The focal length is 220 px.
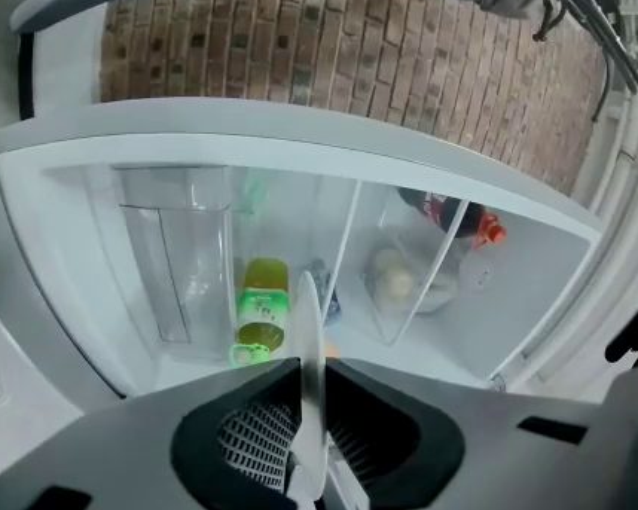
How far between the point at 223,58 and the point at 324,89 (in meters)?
0.300

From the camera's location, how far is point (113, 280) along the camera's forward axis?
230 millimetres

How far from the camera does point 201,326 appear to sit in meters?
0.339

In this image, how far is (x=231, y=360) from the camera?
1.201 ft

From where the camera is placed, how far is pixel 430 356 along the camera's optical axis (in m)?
0.506

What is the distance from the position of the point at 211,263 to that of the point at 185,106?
21.8cm

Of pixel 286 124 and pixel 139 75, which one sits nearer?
pixel 286 124

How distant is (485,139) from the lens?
0.660 m

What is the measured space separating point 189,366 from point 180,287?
0.669 ft

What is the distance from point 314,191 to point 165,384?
0.538 metres

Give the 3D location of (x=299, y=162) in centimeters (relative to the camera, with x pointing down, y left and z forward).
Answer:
(-5.6, 1.2, 12.9)

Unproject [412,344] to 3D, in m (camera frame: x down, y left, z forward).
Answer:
(0.229, -0.239, 0.532)

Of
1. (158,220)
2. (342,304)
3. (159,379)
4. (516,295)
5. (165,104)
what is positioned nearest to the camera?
(165,104)

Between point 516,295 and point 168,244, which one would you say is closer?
point 168,244

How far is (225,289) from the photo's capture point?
31.1cm

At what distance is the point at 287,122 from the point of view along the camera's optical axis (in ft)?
0.375

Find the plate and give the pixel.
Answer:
(311, 317)

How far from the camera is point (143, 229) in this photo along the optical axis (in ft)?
0.777
